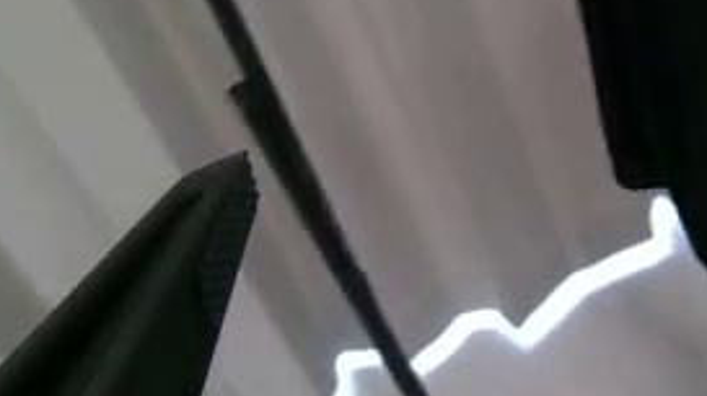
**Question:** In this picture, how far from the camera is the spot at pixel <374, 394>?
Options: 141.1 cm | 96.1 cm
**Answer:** 141.1 cm

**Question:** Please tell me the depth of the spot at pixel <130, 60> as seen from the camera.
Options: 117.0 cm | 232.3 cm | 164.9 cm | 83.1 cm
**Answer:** 117.0 cm

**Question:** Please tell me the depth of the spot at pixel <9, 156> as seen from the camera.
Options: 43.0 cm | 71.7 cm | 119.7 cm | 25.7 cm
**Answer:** 119.7 cm

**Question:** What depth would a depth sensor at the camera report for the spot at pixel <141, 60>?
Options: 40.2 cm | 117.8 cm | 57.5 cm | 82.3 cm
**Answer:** 117.8 cm

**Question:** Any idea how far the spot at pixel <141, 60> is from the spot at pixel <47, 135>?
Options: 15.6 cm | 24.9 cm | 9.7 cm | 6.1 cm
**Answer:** 15.6 cm

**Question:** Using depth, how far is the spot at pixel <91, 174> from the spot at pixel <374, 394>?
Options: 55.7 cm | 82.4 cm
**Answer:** 55.7 cm

